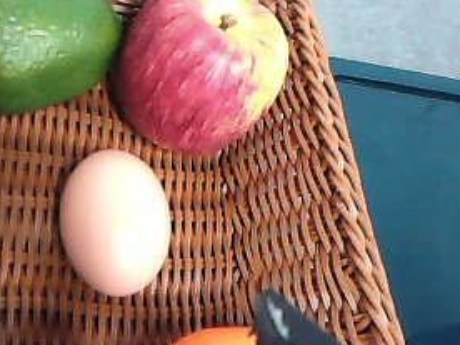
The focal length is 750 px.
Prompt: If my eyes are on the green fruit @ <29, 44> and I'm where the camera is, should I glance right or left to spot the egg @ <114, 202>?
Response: right

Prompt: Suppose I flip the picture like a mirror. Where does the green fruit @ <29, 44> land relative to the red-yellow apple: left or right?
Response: right

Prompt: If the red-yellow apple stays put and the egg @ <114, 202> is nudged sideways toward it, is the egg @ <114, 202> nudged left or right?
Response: right

